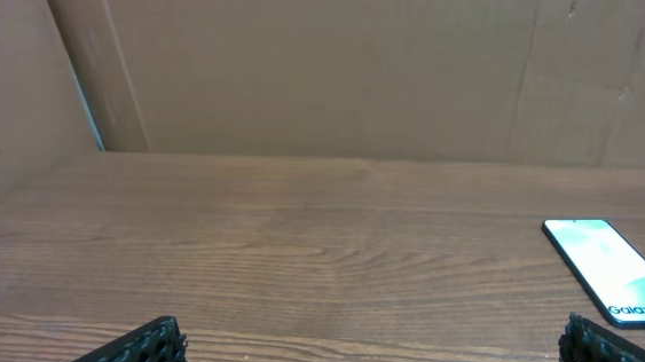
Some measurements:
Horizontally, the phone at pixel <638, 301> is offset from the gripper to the right.
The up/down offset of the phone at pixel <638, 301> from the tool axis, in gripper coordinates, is 0.14m down.
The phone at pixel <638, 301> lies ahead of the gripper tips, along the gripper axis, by 0.18m.
